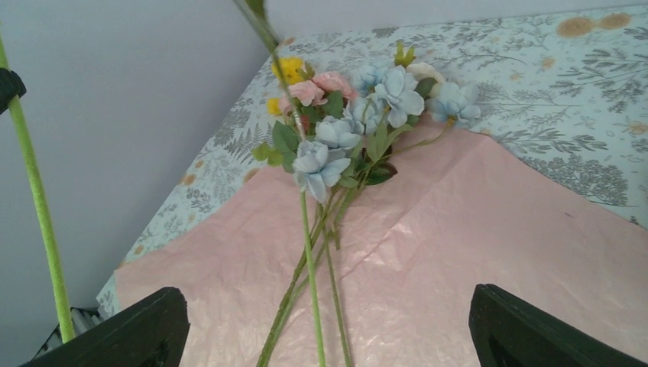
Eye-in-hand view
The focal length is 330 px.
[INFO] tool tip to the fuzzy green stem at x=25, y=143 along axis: 13.4 centimetres
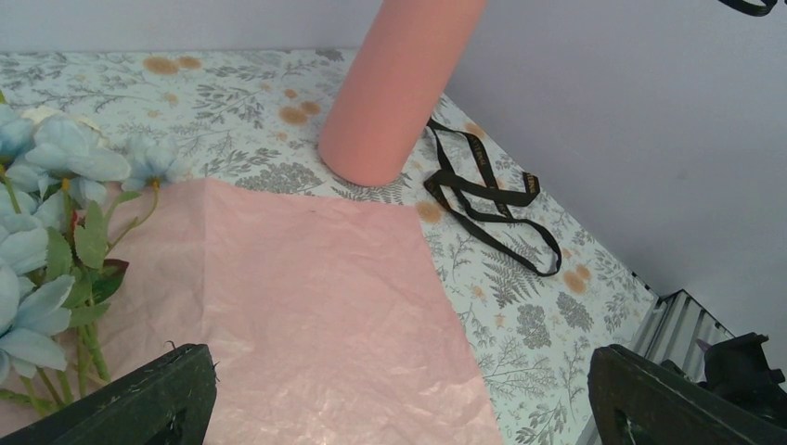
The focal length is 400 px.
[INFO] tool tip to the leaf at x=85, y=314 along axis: 14.3 centimetres
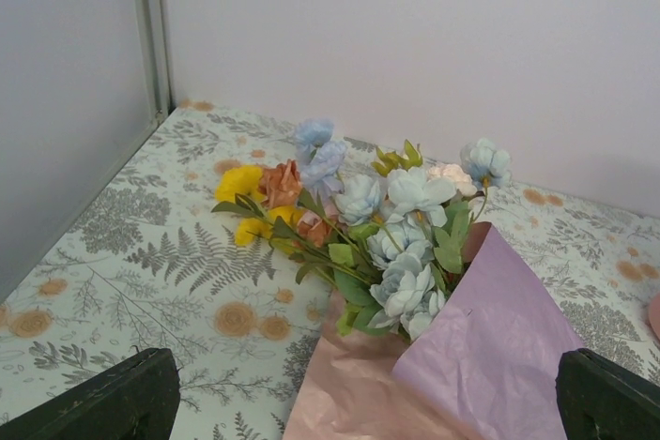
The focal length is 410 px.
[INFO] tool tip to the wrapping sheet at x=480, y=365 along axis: 20.2 centimetres
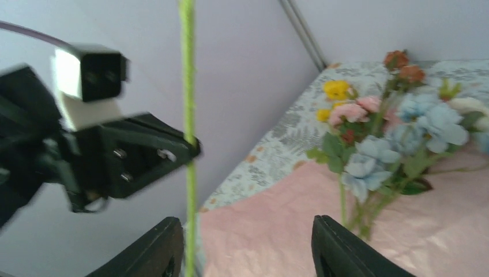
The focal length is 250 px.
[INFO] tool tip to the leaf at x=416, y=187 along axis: 26.0 centimetres
